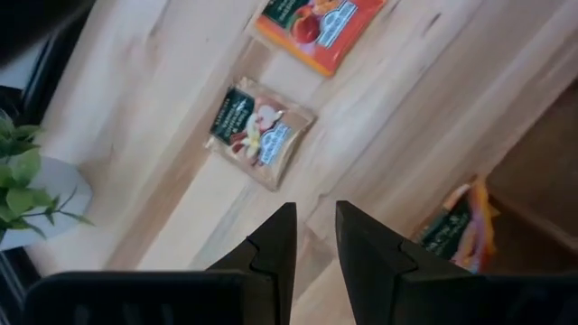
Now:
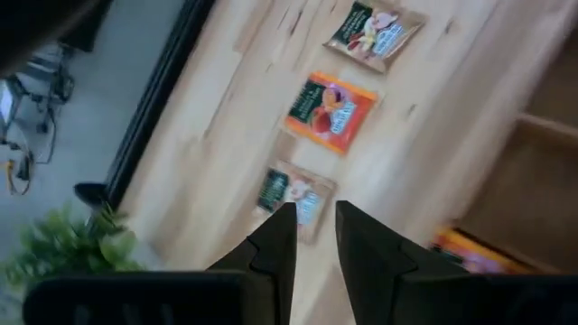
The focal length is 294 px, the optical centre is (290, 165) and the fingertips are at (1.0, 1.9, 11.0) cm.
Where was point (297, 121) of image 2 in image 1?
[273, 24]
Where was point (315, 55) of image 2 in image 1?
out of view
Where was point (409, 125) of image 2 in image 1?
[425, 43]
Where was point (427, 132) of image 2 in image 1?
[449, 54]
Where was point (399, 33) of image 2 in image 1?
out of view
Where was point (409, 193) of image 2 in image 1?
[409, 135]
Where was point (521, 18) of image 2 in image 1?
out of view
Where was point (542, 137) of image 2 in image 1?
out of view
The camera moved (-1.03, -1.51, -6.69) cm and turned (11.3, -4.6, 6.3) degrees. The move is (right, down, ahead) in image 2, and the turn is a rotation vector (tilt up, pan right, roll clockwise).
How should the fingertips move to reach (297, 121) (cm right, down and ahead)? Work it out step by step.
Match in image 1: (273, 24)
Lens distortion: small
Corrected for the turn = (273, 24) rotated by (-11.3, 4.6, -6.3) degrees = (286, 91)
Disparity in y = 91 - 121 = -30 px
Pixels from centre = 91 - 165 = -74 px
Depth = (focal length × move down - pixels from centre × move ahead) / disparity = (294 × (-1.51) - (-74) × (-6.69)) / (-30) = (-443.94 - 495.06) / (-30) = -939 / (-30) = 31.3 cm
Right of the camera = (x - centre x) × depth / focal length = (297 - 290) × 31.3 / 294 = 0.7 cm
Down from the camera = (y - centre y) × depth / focal length = (121 - 165) × 31.3 / 294 = -4.7 cm
Offset = (right, down, depth) - fingertips = (0.7, -4.7, 31.3) - (1.0, 1.9, 11.0) = (-0.3, -6.6, 20.3) cm
If I closed now, would that point be between the fingertips? no
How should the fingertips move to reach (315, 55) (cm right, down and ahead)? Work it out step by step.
Match in image 1: out of view, so can't triangulate
Estimated depth ≈ 30.7 cm
Right of the camera = (x - centre x) × depth / focal length = (315 - 290) × 30.7 / 294 = 2.6 cm
Down from the camera = (y - centre y) × depth / focal length = (55 - 165) × 30.7 / 294 = -11.5 cm
Offset = (right, down, depth) - fingertips = (2.6, -11.5, 30.7) - (1.0, 1.9, 11.0) = (1.6, -13.4, 19.7) cm
If I closed now, would that point be between the fingertips? no
